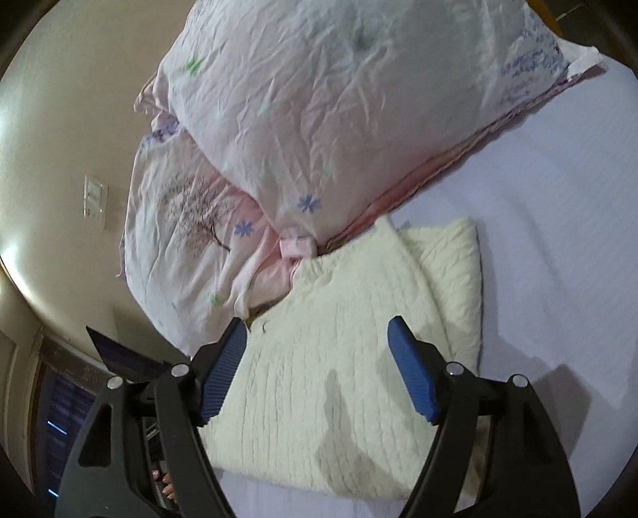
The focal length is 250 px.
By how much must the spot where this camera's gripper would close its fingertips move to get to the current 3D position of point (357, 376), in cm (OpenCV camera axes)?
(3.3, 5.3, 5.1)

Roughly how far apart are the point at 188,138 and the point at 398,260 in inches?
12.73

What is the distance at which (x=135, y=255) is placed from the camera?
37.4cm

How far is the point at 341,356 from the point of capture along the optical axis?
20.5 centimetres

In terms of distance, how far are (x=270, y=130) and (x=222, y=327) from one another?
362 millimetres

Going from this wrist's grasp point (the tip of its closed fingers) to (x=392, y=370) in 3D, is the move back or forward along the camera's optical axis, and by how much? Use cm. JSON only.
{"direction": "forward", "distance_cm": 2.8}

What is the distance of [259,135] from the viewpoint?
0.20 m

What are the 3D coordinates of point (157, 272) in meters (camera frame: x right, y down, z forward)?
(-0.281, 0.012, 0.370)

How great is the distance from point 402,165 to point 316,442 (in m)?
0.26

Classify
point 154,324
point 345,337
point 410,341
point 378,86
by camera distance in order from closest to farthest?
point 410,341 < point 378,86 < point 345,337 < point 154,324

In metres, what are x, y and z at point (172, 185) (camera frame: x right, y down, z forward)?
(-0.207, -0.115, 0.296)

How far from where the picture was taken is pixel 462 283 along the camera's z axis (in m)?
0.15

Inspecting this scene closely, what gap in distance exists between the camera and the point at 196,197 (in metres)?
0.30

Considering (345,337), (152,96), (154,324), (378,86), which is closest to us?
(378,86)

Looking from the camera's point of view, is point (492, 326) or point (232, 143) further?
point (232, 143)

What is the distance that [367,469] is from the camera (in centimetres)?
12.6

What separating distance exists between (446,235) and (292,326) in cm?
20.0

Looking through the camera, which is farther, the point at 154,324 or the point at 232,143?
the point at 154,324

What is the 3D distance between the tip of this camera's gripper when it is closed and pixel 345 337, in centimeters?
9.0

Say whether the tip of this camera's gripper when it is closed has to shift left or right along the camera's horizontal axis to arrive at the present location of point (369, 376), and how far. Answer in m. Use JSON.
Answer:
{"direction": "right", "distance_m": 0.041}

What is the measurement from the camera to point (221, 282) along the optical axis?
1.171ft

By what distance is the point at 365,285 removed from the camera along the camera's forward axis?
0.22 meters

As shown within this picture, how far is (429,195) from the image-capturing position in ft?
0.67

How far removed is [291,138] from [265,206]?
9.0 cm

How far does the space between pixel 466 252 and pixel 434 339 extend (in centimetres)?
6.8

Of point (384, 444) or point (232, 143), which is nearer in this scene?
point (384, 444)

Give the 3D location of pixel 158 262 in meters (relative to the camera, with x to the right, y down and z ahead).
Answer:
(-0.270, -0.005, 0.358)
